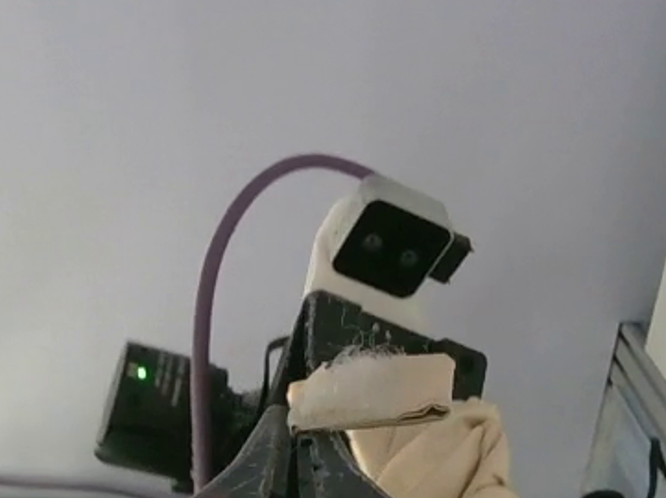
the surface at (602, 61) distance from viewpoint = 67.4 cm.
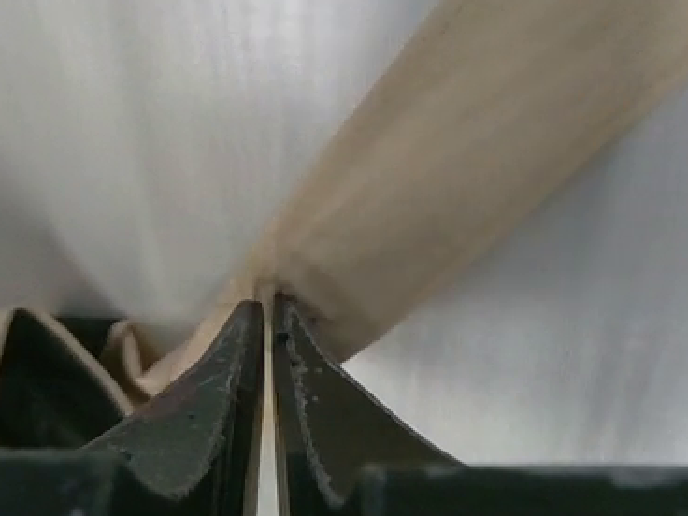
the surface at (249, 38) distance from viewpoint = 12.0 cm.
